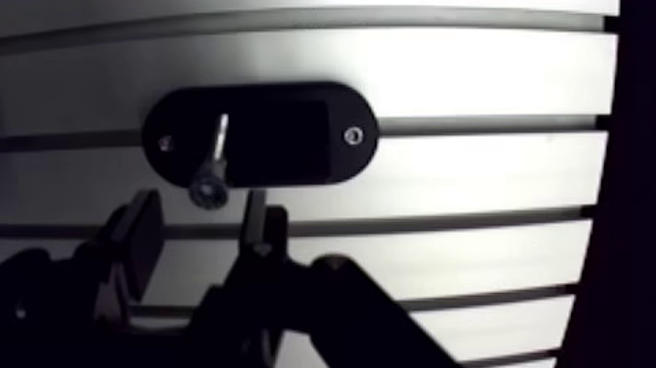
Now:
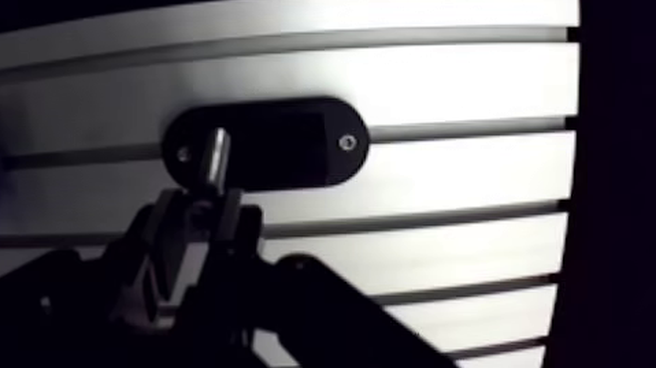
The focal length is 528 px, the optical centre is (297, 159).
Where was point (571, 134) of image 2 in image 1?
[603, 135]
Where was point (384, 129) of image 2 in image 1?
[396, 121]
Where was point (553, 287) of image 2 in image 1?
[570, 299]
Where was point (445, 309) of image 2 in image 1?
[453, 319]
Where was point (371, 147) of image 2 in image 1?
[381, 141]
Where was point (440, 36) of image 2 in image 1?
[464, 18]
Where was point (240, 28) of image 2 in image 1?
[237, 0]
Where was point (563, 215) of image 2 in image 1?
[587, 222]
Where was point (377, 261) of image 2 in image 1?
[381, 266]
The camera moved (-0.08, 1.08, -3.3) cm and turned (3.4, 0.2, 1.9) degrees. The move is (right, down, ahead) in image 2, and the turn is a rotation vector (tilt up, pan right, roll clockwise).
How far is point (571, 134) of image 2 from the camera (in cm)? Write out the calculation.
In image 1: (603, 135)
Lens distortion: too large to triangulate
Estimated depth ≈ 27.0 cm
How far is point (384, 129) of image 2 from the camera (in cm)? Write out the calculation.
In image 1: (396, 121)
Lens distortion: small
Without the rotation = (396, 121) rotated by (-3.4, -0.2, -1.9) degrees = (393, 149)
Parallax in y = 149 - 129 = 20 px
Pixels from centre = 149 - 159 = -10 px
Depth = (focal length × move down - pixels from centre × move ahead) / parallax = (528 × 1.08 - (-10) × (-3.3)) / 20 = (570.24 - 33) / 20 = 537.24 / 20 = 26.9 cm
